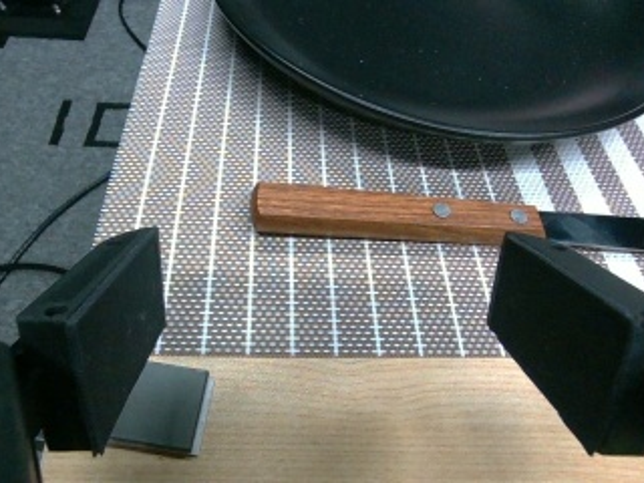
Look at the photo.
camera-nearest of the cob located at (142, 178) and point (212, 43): No cob in view.
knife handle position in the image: (395, 214)
